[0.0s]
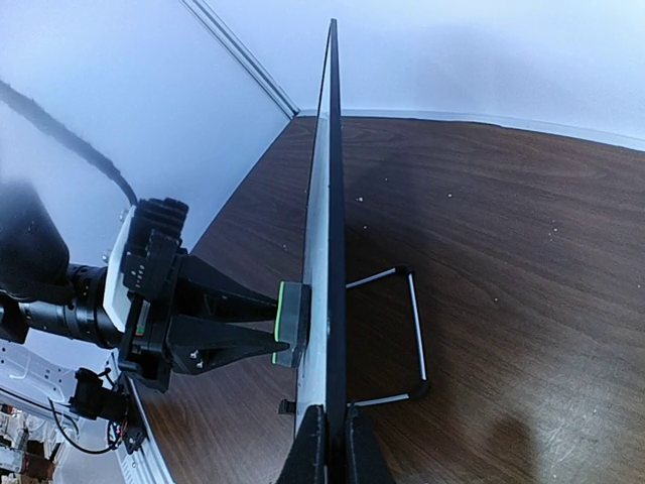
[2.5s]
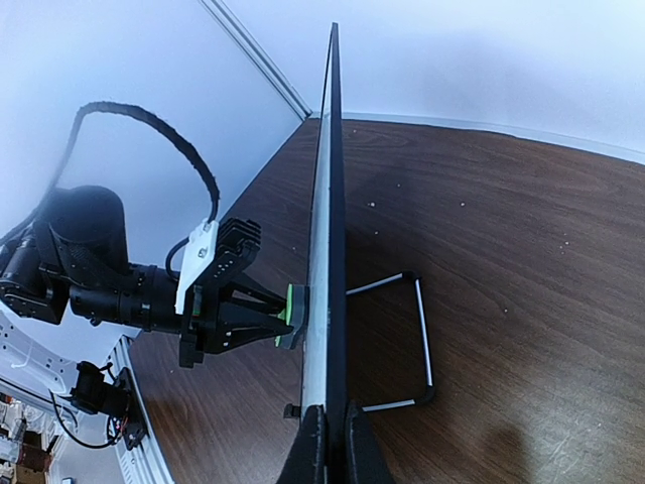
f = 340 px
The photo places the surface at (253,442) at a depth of 37.8 cm.
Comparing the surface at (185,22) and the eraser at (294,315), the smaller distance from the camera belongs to the eraser at (294,315).
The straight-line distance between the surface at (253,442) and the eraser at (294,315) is 21.8 cm.
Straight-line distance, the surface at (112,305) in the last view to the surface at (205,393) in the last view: 29.6 cm.
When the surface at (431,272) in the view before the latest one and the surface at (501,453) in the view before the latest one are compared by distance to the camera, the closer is the surface at (501,453) in the view before the latest one.
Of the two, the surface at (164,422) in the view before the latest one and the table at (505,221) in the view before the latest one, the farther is the surface at (164,422) in the view before the latest one.
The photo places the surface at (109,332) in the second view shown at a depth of 70.8 cm.
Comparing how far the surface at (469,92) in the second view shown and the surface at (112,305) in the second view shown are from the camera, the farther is the surface at (469,92) in the second view shown.
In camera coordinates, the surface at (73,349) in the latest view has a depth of 65.0 cm.
